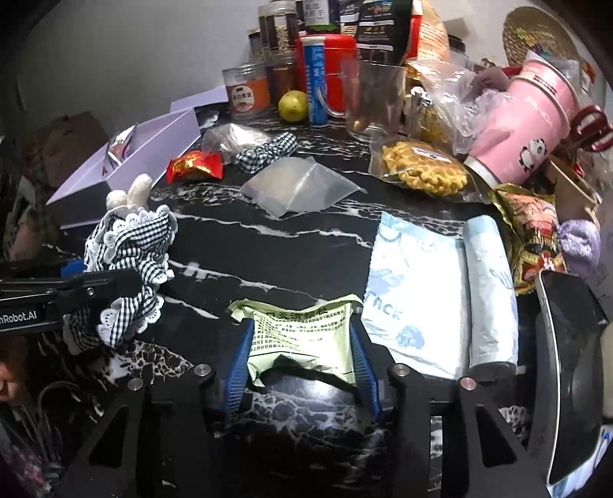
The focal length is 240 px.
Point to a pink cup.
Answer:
(525,119)

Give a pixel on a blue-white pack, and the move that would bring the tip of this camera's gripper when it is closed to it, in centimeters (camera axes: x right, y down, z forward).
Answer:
(422, 291), offset (7.6, -1.7, 0.8)

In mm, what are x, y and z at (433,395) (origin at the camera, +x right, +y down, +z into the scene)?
(46, 46, 63)

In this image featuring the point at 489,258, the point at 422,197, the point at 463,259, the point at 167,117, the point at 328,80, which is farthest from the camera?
the point at 167,117

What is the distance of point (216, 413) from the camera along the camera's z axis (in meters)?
0.061

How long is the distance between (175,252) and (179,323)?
6.8 cm

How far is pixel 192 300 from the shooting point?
14.9 cm

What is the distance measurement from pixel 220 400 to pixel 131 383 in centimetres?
3.5

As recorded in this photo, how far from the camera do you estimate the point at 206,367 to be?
0.076 m

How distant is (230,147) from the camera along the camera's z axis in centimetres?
24.0

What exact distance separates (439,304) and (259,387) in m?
0.118

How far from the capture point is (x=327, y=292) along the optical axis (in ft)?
0.478

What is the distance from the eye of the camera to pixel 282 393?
110mm

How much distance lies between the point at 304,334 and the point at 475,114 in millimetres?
259

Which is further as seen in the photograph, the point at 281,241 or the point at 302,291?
the point at 281,241

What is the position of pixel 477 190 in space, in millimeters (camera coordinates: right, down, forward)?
(164, -67, 168)

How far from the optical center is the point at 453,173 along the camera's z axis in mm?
176

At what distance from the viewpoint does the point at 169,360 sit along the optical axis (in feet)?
0.400

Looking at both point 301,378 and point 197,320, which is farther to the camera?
point 197,320

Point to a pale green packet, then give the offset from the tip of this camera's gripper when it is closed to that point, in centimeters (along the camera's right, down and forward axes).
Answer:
(303,333), offset (-0.1, 0.1, -0.9)
